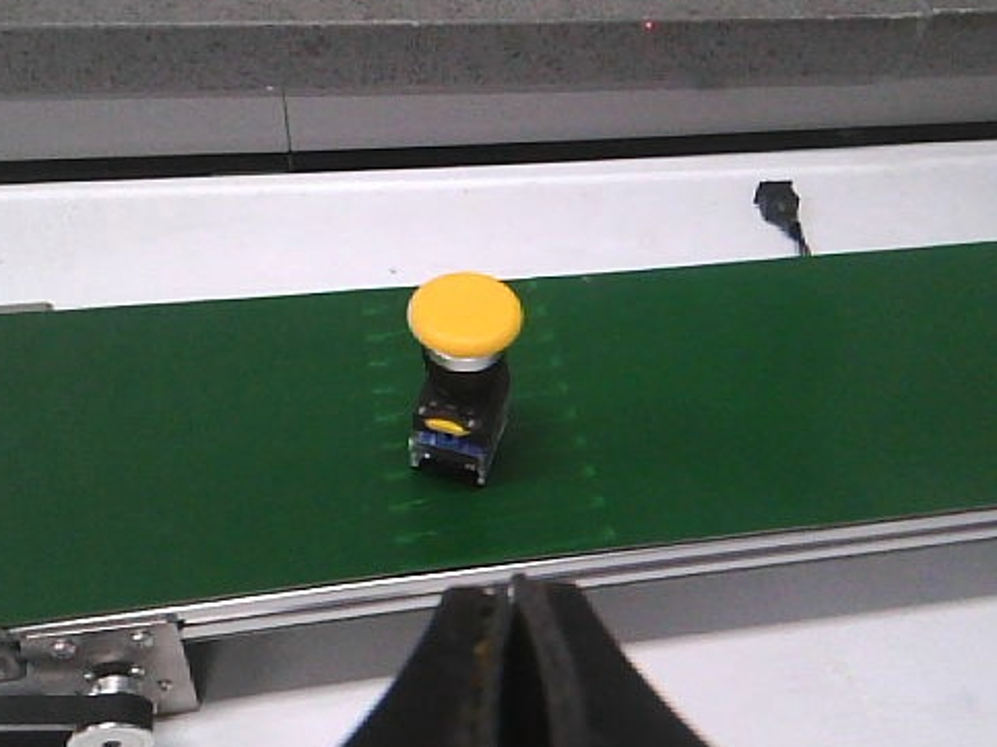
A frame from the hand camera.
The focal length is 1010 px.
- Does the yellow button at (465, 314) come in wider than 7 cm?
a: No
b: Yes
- a
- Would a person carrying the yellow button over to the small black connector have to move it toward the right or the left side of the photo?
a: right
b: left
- a
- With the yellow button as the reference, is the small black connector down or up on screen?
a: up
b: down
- a
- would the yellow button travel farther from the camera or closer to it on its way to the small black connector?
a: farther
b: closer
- a
